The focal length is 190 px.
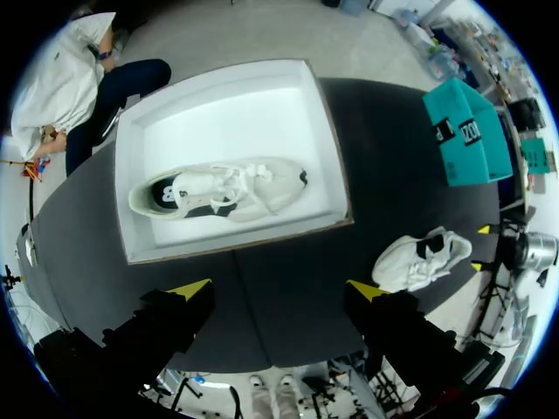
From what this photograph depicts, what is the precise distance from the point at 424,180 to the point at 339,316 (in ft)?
1.312

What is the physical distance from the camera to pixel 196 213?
0.856 feet

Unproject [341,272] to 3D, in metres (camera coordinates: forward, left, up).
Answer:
(0.357, -0.127, -0.123)

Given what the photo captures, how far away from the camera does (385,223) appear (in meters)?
0.358

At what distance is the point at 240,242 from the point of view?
0.254 m

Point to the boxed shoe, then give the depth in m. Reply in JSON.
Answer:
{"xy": [218, 189], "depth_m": 0.247}

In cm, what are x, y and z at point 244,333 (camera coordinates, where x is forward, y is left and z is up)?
(35.2, 8.1, -27.4)

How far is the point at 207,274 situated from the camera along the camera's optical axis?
1.117ft

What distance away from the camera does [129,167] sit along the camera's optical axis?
26.2 centimetres

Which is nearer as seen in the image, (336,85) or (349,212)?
(349,212)

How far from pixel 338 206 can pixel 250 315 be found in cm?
28.7

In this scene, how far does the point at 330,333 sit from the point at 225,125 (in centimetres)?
52.0

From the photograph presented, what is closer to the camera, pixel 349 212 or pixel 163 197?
pixel 349 212

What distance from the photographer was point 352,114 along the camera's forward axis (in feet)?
1.124

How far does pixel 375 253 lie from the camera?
1.182 ft

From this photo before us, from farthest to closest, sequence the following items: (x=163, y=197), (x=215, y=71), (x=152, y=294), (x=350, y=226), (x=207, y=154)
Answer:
(x=350, y=226)
(x=207, y=154)
(x=163, y=197)
(x=215, y=71)
(x=152, y=294)

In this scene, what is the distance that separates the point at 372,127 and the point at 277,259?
0.356 meters

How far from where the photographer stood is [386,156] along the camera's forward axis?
352mm
